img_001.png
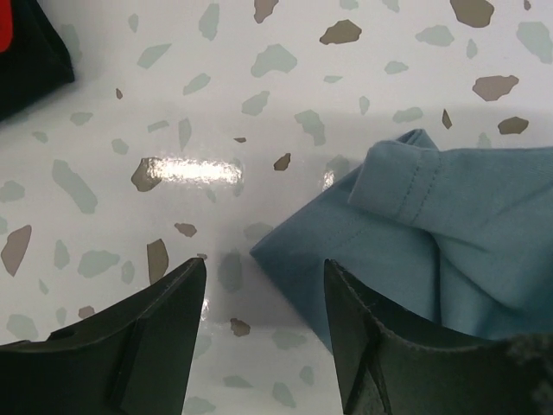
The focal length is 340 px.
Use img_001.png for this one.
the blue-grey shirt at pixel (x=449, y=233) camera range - 123mm.
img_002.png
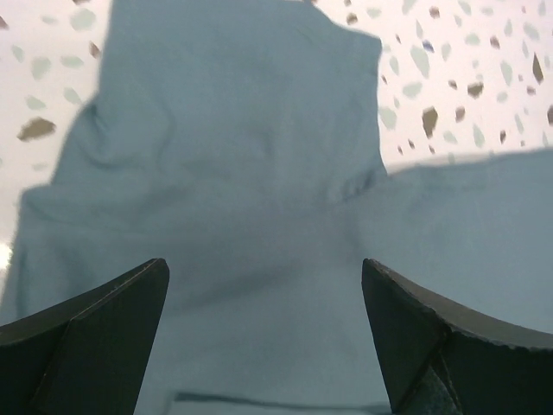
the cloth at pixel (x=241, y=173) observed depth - 225mm.
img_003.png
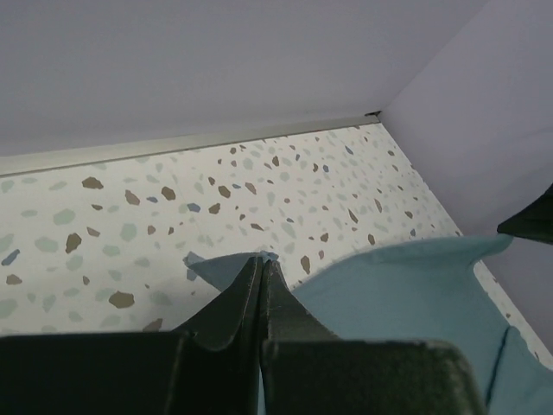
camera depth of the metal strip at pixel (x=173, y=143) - 431mm.
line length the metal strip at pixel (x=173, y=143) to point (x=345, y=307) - 303mm.
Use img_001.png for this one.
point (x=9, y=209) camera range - 170mm.
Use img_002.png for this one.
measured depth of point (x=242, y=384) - 215mm.
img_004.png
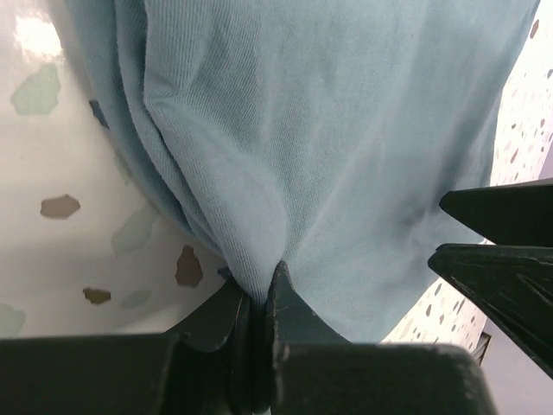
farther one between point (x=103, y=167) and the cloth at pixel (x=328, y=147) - The cloth at pixel (x=328, y=147).
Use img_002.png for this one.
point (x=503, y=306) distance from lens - 279mm.
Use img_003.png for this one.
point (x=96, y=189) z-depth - 346mm.
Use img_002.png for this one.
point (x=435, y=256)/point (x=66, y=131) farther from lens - Point (x=435, y=256).
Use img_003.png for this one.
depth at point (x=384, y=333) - 436mm.
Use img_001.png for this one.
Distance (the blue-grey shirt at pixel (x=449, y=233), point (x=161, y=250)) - 131mm.
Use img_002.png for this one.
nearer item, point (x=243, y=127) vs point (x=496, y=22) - Point (x=243, y=127).
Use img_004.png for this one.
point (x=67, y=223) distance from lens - 105mm.
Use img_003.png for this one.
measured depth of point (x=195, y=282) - 348mm.
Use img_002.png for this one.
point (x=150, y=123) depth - 211mm.
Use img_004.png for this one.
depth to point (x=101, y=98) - 99mm.
